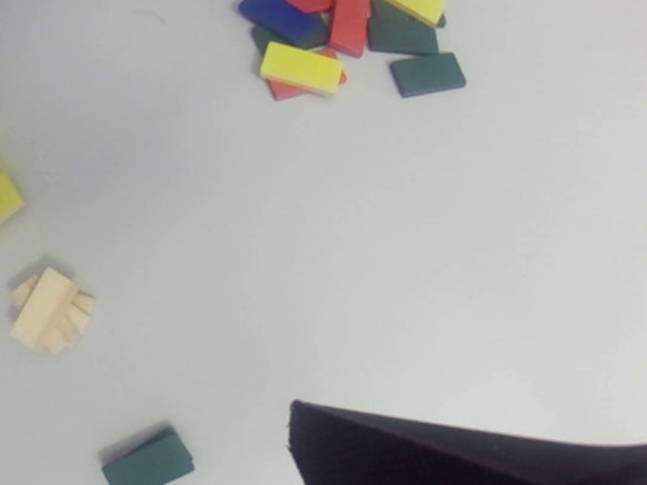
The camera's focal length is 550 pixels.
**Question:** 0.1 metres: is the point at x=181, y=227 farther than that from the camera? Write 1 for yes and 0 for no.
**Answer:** 1

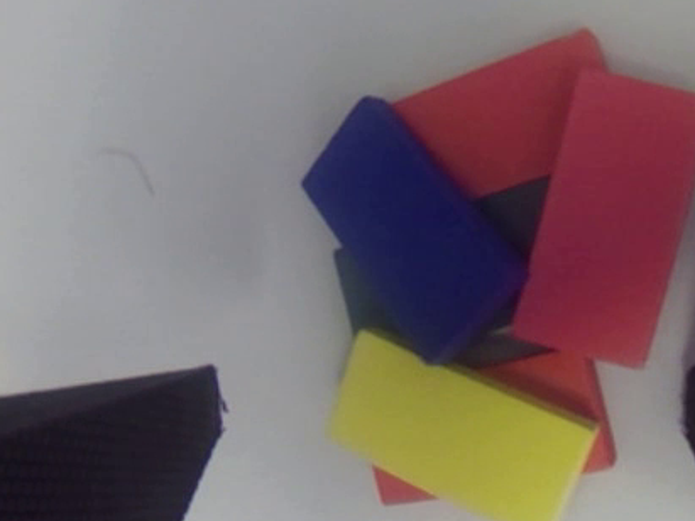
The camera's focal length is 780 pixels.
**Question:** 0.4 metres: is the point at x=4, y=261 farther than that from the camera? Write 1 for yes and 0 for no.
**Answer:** 0

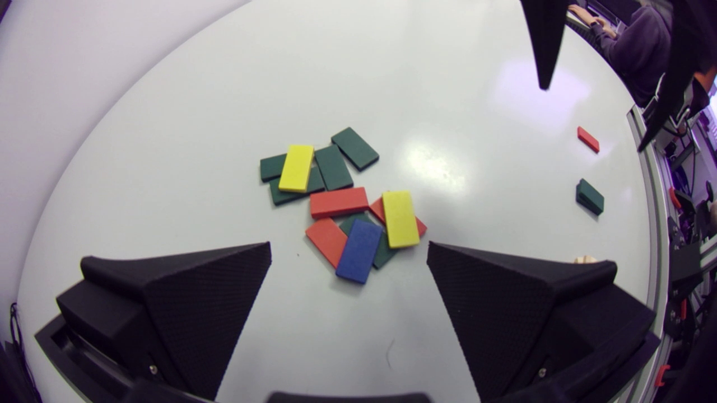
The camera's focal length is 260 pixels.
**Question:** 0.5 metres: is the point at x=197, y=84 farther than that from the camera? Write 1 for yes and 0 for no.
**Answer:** 0

